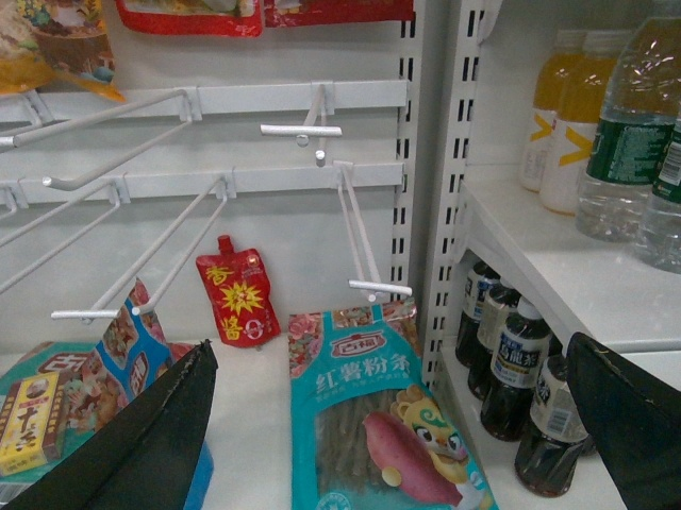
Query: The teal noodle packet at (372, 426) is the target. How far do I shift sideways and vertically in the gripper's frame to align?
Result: Move the gripper 18 millimetres to the right and 316 millimetres down.
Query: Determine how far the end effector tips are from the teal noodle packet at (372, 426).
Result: Distance is 396 millimetres.
